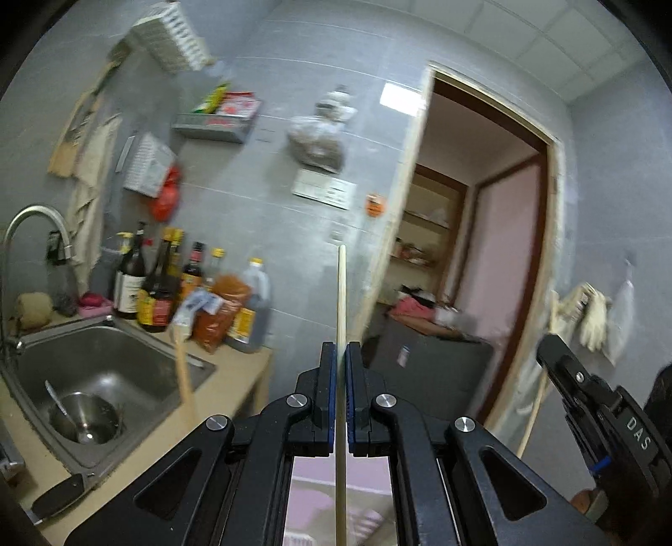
Question: Find a blurred wooden utensil. Give the pixel, then the depth in mm.
Answer: (183, 370), 143 mm

Question: What depth does the camera see the spot at (435, 334) at, in mm? Answer in a sentence.
Answer: The camera is separated from the spot at (435, 334) by 1144 mm.

Question: How far back from the lens is the spot at (410, 225), in mm? Answer in a sentence.
Answer: From the look of it, the spot at (410, 225) is 2059 mm from the camera.

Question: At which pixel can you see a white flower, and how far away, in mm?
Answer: I can't see the white flower here.

